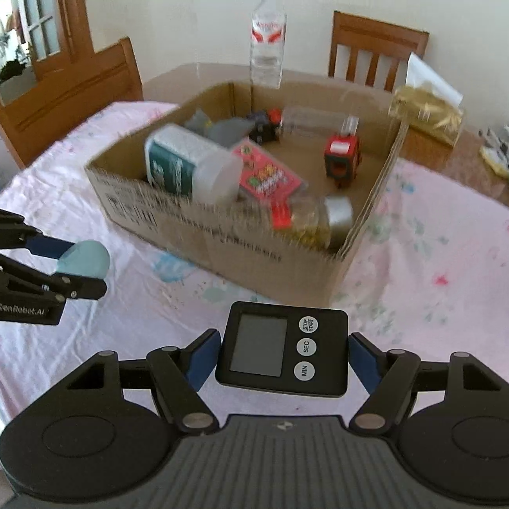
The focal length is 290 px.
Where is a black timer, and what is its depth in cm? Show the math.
Position in the image: (278, 349)
Endpoints: (222, 344), (347, 354)
Apparent size = √((347 - 222)² + (354 - 344)²) = 125 px
Physical size ≈ 5.4 cm
Depth = focal length · physical size / apparent size = 290 · 5.4 / 125 = 12.5 cm
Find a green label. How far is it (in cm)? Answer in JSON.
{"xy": [169, 170], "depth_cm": 22.1}
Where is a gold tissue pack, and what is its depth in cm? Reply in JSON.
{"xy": [432, 115], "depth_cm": 39.7}
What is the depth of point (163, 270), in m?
0.246
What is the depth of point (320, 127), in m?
0.309
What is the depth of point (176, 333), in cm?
21.4
